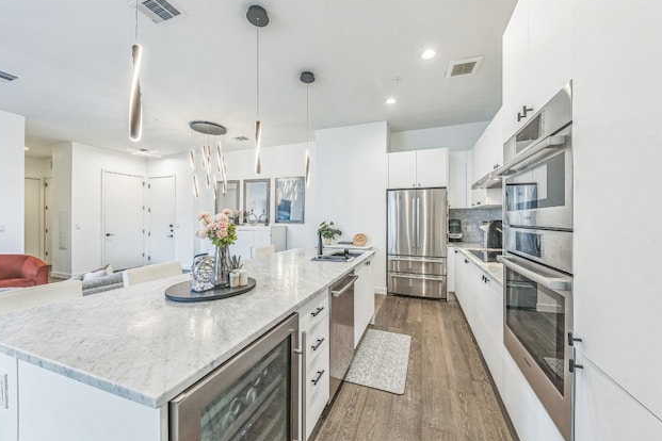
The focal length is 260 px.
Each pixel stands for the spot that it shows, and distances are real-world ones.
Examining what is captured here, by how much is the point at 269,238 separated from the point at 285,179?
4.71 ft

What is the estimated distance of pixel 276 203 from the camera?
6.13 metres

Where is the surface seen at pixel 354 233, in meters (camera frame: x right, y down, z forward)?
(0.43, 0.24, 4.78)

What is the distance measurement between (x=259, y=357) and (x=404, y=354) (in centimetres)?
197

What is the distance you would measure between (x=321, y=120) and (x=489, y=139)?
8.62ft

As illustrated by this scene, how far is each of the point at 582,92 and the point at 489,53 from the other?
7.99 ft

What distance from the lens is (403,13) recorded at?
2178mm

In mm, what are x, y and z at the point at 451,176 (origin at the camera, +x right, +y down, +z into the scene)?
(2069, -761, 4470)

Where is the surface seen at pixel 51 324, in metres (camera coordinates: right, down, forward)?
(-1.11, 0.41, 1.04)

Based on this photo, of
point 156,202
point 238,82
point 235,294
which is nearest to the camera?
point 235,294

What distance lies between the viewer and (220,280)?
4.97 ft

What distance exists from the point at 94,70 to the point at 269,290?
3.55 metres

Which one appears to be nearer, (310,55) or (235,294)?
(235,294)

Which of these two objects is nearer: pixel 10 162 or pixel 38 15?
pixel 38 15

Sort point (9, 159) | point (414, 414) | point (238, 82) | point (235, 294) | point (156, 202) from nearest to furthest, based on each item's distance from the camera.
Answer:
point (235, 294)
point (414, 414)
point (238, 82)
point (9, 159)
point (156, 202)

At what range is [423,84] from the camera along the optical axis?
11.0 feet

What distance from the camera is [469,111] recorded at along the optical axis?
163 inches

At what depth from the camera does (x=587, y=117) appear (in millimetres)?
820

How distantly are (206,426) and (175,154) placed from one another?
7.52 meters

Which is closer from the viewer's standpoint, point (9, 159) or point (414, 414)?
point (414, 414)

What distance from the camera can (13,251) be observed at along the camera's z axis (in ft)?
13.6

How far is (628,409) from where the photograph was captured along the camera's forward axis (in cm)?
65

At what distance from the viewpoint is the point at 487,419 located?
1717mm
